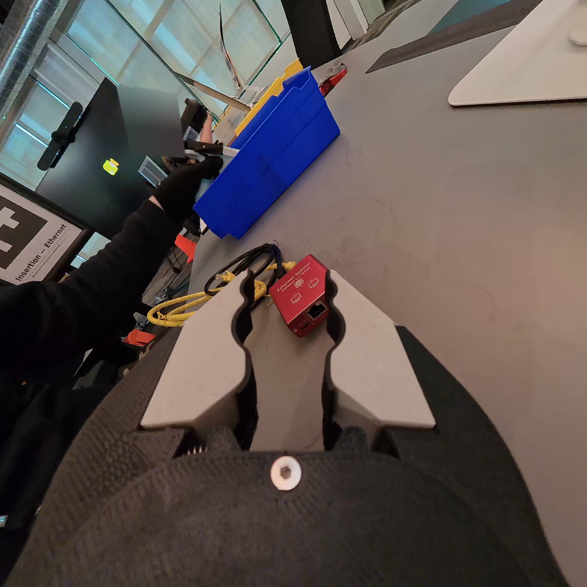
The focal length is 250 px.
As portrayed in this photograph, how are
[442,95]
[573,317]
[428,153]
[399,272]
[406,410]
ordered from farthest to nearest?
[442,95], [428,153], [399,272], [573,317], [406,410]

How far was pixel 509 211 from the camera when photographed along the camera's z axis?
16.5cm

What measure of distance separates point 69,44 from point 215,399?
19.005 ft

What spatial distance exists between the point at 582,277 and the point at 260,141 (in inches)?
16.38

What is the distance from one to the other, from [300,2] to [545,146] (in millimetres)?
1746

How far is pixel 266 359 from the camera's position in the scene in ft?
0.811

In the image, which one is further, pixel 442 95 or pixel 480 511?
pixel 442 95

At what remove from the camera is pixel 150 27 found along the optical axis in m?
3.693

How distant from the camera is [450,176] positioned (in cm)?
21.6

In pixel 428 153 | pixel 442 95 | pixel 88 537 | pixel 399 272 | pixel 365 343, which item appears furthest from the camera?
pixel 442 95

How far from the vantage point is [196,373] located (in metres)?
0.073

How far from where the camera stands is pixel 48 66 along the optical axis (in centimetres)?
340.8

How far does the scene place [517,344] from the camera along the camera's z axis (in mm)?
125

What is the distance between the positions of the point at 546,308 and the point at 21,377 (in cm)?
61.6

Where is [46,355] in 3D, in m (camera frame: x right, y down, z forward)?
(-0.392, 0.099, 0.396)

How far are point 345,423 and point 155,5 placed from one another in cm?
571.7

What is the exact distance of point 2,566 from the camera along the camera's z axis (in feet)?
0.655

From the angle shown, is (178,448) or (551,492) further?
(551,492)

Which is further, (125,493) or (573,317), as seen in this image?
(573,317)

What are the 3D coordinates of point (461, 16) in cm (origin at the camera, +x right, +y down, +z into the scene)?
(23.7, -39.2, 37.2)

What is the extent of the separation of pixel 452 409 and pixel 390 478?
0.029 metres

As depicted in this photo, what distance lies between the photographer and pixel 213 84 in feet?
13.802

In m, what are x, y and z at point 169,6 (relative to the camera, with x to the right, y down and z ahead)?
(-1.763, -4.049, 3.643)
